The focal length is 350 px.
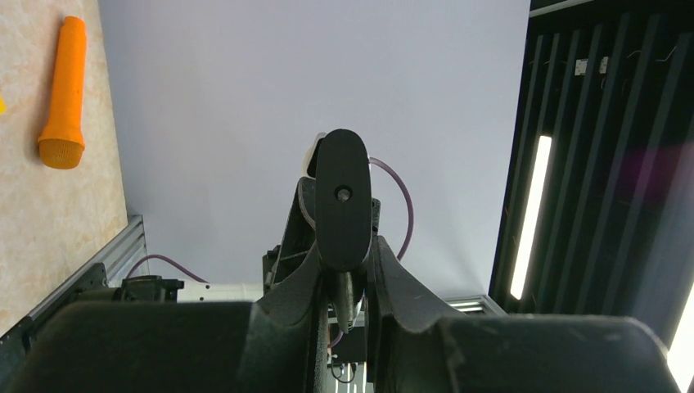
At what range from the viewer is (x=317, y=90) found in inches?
31.78

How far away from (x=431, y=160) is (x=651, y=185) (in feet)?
4.58

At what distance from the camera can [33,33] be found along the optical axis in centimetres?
46.1

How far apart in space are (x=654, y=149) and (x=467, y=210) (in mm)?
1266

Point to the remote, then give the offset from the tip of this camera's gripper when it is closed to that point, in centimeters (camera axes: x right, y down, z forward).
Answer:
(344,201), offset (-0.2, -1.8, -5.8)

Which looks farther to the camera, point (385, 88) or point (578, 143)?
point (578, 143)

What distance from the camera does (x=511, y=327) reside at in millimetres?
37

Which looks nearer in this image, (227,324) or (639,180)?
(227,324)

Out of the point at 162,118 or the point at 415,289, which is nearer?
the point at 415,289

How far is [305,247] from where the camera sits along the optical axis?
0.940 ft

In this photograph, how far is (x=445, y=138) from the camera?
90.1 centimetres

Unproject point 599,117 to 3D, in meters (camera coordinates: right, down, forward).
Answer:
(1.351, -0.433, 1.916)

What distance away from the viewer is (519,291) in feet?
8.43

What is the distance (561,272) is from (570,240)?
0.31 metres

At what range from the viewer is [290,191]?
2.826 feet

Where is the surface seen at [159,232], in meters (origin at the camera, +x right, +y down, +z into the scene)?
(-0.458, 0.086, 0.834)

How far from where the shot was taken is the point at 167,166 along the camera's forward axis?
79.2 cm

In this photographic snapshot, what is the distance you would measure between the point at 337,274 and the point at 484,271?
1.05 meters
